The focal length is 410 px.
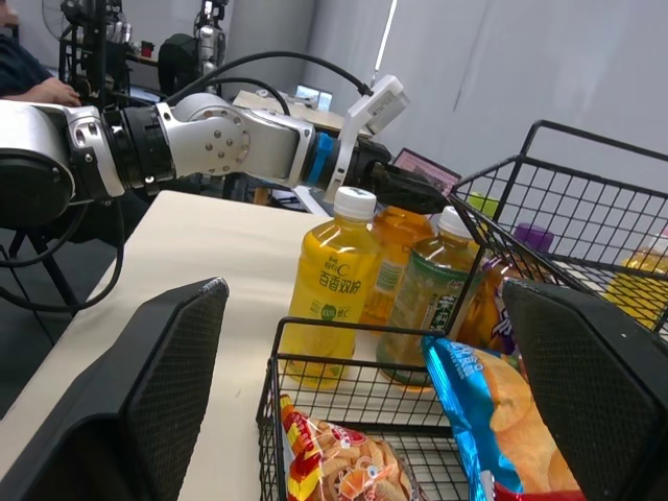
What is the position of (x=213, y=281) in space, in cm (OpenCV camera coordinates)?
(-2.9, 0.7, 9.4)

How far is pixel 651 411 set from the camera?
0.058 meters

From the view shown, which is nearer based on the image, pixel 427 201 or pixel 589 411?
pixel 589 411

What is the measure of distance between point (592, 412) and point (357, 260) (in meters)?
0.237

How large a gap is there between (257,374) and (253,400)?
0.098ft

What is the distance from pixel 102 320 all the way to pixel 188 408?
323 mm

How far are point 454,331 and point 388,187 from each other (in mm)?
138

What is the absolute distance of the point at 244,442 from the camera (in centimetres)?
27.4

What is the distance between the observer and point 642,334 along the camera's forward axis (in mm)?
69

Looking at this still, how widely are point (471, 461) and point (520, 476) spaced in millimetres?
29

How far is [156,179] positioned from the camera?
1.064 ft

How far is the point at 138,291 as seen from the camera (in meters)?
0.393

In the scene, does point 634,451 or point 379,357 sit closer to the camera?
point 634,451

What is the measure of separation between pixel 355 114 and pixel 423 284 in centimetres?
16.2

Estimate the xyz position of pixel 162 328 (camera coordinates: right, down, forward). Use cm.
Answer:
(-3.0, 1.3, 6.9)

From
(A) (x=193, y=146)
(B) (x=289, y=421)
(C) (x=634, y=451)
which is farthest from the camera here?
(A) (x=193, y=146)

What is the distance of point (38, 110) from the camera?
0.283m

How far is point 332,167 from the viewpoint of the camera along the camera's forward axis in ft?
1.213

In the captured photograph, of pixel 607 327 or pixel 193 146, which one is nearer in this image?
pixel 607 327

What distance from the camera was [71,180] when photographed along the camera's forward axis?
28.2cm

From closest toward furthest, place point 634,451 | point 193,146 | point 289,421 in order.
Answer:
point 634,451 → point 289,421 → point 193,146

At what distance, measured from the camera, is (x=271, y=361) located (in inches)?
10.32

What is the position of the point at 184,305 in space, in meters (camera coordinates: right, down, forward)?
(-0.029, 0.010, 0.078)
